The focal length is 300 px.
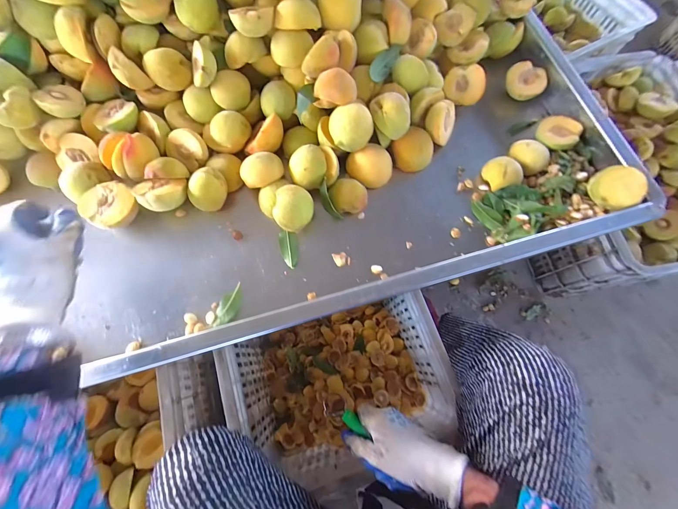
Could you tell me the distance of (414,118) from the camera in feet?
1.483

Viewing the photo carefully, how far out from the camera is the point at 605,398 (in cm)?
77.5

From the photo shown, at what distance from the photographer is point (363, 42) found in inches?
16.90

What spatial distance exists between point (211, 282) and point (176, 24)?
0.364 metres

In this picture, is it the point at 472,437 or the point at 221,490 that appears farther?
the point at 472,437

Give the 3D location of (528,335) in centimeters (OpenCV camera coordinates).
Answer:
(51.4, 21.9, 80.2)

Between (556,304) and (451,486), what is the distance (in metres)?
0.715

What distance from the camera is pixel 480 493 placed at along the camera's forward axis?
0.980 ft

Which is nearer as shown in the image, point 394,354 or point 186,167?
point 186,167

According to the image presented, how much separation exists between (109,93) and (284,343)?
582 millimetres

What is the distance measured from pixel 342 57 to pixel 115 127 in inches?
13.00

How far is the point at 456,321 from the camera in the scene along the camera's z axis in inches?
22.76

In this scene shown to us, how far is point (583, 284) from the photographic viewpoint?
2.321 ft

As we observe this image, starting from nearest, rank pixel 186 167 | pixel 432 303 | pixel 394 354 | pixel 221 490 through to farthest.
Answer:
1. pixel 221 490
2. pixel 186 167
3. pixel 394 354
4. pixel 432 303

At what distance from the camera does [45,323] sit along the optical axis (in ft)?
0.782

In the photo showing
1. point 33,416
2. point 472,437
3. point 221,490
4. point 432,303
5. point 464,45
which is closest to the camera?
point 33,416

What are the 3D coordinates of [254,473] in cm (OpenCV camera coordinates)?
(-9.7, 25.3, 34.2)

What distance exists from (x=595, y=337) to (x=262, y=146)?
97.9 cm

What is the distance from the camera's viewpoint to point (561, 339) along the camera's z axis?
31.93 inches

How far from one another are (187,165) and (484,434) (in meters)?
0.529

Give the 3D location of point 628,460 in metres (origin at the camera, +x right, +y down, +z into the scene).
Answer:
(0.723, 0.516, 0.740)

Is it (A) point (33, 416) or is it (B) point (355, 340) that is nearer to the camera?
(A) point (33, 416)

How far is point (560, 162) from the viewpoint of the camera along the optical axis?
1.443 ft
